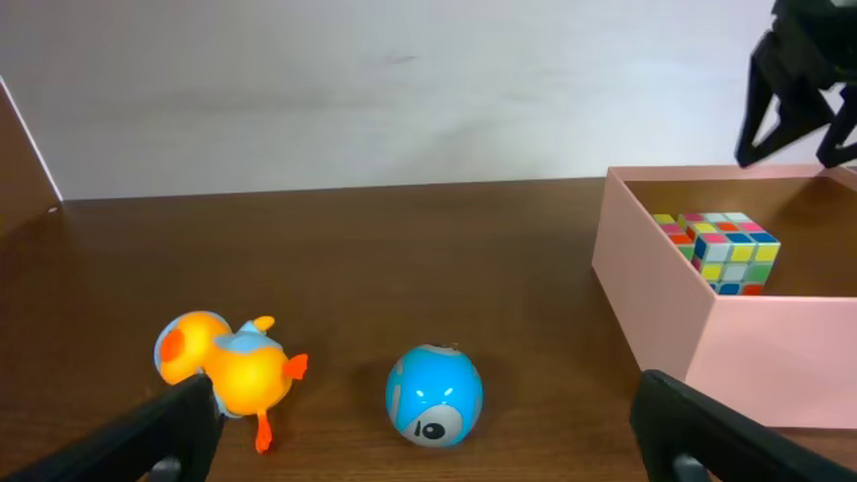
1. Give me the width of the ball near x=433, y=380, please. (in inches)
Close to 2.2in.
